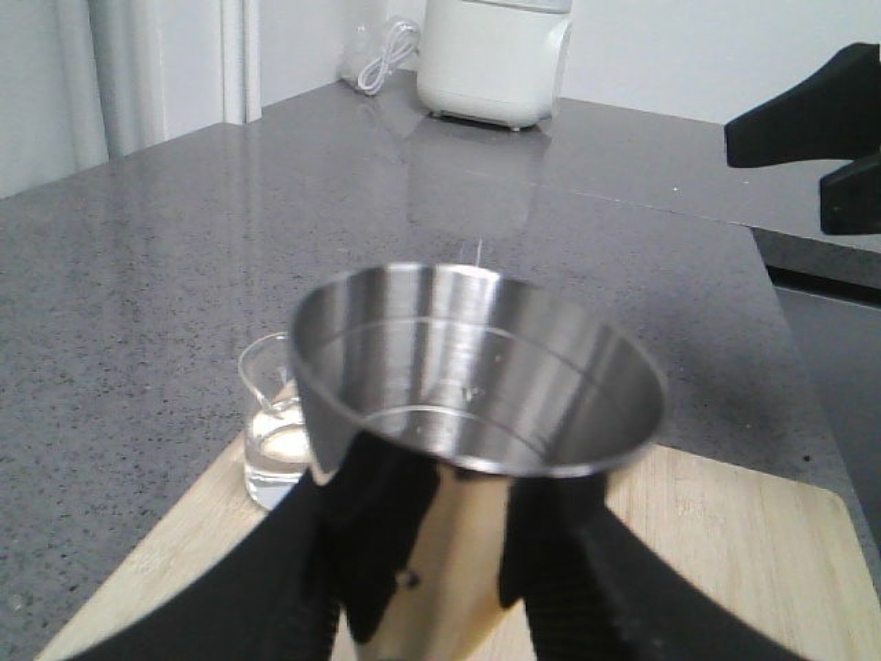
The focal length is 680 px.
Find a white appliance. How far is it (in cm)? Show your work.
Pixel: (490, 54)
Edges: (420, 64), (563, 64)
Size in pixels = 563 − 420 = 143 px
Physical size ≈ 20.4 cm
Depth = focal length × physical size ÷ size in pixels = 680 × 20.4 ÷ 143 = 97.0 cm
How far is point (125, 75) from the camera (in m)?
0.67
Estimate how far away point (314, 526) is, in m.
0.09
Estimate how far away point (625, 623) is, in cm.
7.2
